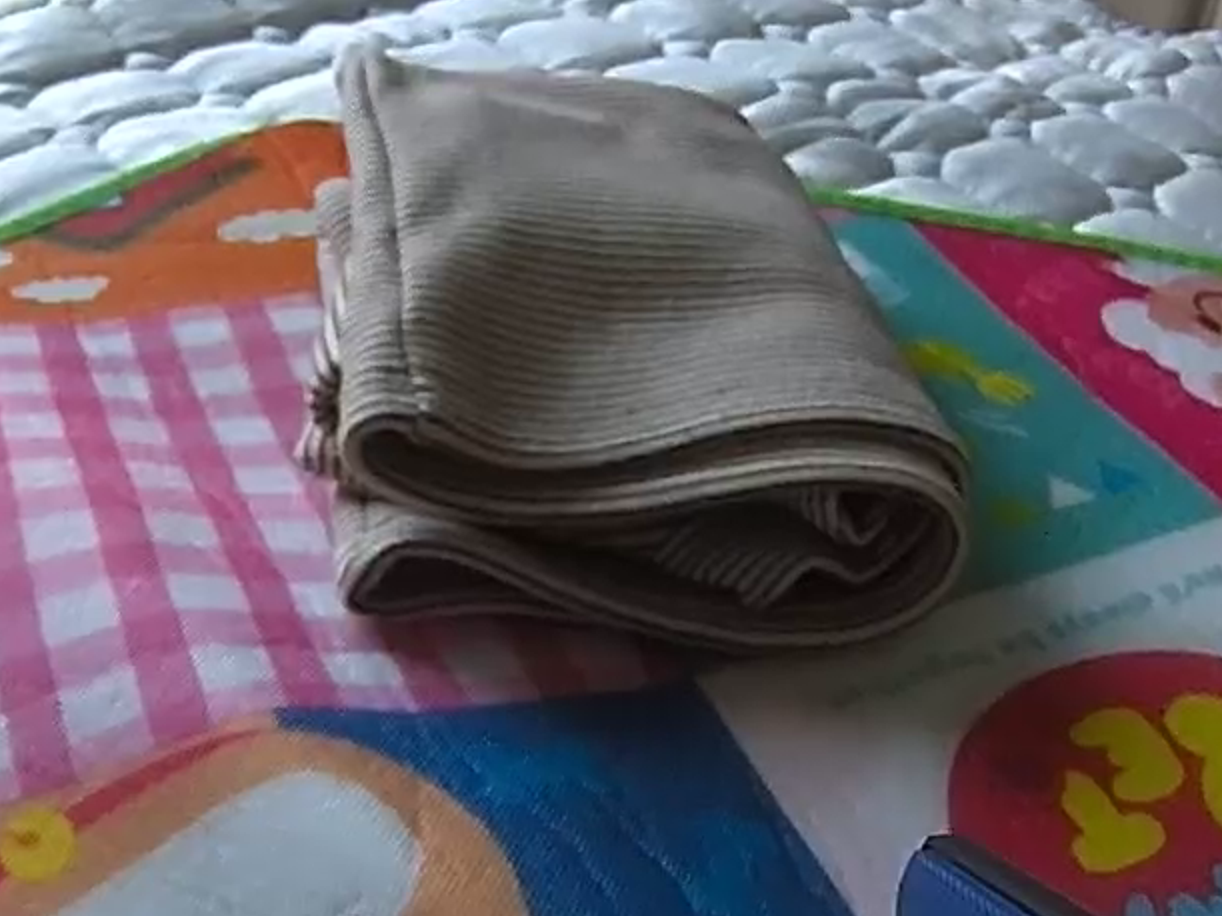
With fingers that open to 10 inches, is the beige striped garment @ 613,347 narrow enough for the gripper to close around it? Reply YES or NO.
YES
Imagine someone sliding the beige striped garment @ 613,347 over to the quilted white bed cover @ 213,7. Right or left, in the image?
left
On the screen, to get to the quilted white bed cover @ 213,7, which vertical direction does the beige striped garment @ 613,347 need to take?
up
